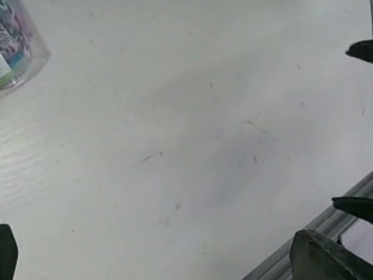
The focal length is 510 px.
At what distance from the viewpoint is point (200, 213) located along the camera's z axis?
0.423m

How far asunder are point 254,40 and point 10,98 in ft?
0.750

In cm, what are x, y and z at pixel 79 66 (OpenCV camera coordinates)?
(-6.9, -4.6, 32.8)

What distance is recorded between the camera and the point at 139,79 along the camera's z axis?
36.3cm

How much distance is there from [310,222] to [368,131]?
0.145 m

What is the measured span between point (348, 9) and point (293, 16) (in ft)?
0.337

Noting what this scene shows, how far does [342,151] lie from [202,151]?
228 millimetres

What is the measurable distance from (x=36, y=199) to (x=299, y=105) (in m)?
0.290

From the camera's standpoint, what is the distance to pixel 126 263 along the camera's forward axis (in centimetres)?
37.2

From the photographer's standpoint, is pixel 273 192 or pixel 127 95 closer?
pixel 127 95

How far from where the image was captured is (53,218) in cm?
32.5

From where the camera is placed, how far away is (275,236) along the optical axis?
1.653 feet

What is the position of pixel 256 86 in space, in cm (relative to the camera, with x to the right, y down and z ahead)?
(6.2, -4.7, 45.7)

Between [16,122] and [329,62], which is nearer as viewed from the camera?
[16,122]

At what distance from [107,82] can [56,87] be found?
4.0cm

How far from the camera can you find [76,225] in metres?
0.338

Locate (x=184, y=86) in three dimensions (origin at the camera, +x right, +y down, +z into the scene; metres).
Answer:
(-0.002, -0.041, 0.396)

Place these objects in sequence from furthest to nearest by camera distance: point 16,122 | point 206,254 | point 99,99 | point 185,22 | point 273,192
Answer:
1. point 273,192
2. point 206,254
3. point 185,22
4. point 99,99
5. point 16,122

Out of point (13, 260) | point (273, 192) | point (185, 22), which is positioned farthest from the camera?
point (273, 192)

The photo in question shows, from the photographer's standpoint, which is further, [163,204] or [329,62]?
[329,62]

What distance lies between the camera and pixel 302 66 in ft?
1.653

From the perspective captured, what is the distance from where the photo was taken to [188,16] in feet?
1.282

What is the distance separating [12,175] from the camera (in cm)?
30.2
